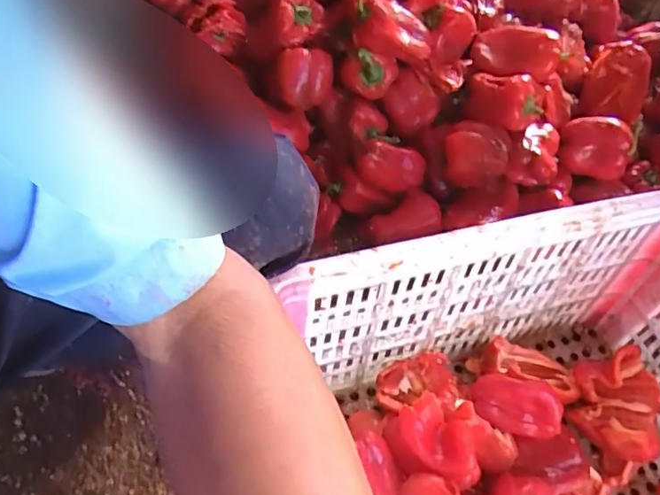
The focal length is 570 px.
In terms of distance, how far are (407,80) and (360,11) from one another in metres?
0.136

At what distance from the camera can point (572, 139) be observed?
0.916 metres

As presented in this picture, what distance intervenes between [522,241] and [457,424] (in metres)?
0.201

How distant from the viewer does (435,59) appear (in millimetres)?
983

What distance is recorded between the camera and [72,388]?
2.439 ft

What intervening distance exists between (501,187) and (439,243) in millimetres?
406

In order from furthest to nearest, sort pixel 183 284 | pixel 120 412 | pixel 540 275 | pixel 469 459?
pixel 120 412 → pixel 540 275 → pixel 469 459 → pixel 183 284

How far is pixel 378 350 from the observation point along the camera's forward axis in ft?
2.201

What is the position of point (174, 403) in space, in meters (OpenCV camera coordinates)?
(-0.072, 0.073, 0.267)

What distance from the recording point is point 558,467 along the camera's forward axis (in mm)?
635

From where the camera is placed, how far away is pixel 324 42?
0.972 meters

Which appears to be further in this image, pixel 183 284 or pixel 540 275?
pixel 540 275

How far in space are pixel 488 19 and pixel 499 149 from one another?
405 millimetres

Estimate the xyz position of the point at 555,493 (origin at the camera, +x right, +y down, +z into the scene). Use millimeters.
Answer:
(248, 270, 622)

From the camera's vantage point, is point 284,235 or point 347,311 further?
point 347,311

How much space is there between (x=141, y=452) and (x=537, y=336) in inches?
21.12

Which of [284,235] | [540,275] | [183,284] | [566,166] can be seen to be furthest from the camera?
[566,166]

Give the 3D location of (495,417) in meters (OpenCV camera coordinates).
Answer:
(0.184, 0.188, 0.629)

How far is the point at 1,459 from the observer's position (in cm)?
67.7

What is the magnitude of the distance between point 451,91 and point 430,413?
57.5cm

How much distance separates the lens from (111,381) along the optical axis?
0.753 m

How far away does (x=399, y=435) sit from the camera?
0.599 m

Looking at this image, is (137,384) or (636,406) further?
(137,384)
